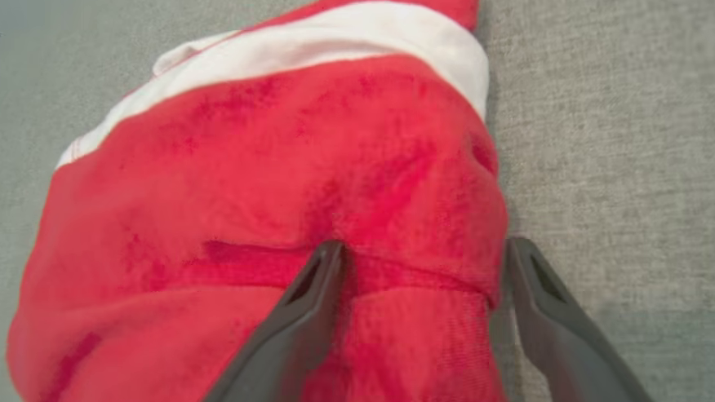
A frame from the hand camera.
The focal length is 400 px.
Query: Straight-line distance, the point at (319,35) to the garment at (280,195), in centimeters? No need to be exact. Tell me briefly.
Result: Measured in 3D, the distance from the point at (319,35) to the garment at (280,195) is 5 cm.
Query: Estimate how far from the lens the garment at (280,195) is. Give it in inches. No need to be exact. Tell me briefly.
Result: In camera coordinates, the garment at (280,195) has a depth of 5 in.
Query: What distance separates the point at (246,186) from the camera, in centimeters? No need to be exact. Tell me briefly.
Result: Looking through the camera, the point at (246,186) is about 12 cm away.
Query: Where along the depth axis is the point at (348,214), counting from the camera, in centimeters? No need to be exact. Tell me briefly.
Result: The distance between the lens and the point at (348,214) is 11 cm.
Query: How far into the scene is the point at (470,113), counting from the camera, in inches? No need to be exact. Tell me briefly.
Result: From the viewpoint of this photo, the point at (470,113) is 4 in away.
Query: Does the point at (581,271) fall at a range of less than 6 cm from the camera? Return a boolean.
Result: false
